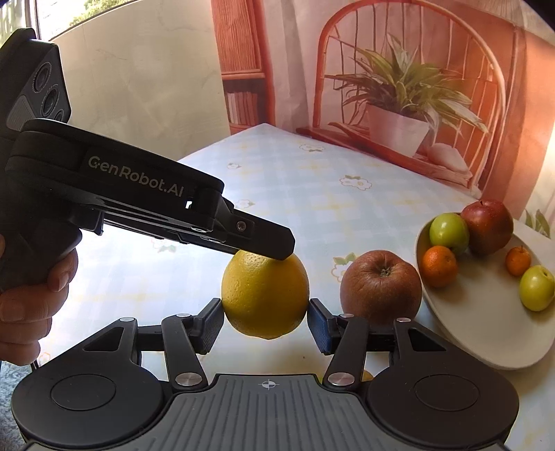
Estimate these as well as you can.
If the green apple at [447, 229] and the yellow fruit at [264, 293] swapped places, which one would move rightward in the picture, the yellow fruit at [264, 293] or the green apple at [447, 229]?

the yellow fruit

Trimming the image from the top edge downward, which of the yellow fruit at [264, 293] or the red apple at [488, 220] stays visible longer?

the yellow fruit

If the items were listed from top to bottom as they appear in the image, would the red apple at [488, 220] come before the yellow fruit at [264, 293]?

yes

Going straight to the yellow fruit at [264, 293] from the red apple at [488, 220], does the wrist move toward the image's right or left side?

left

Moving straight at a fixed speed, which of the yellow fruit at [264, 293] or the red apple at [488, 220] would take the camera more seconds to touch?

the red apple

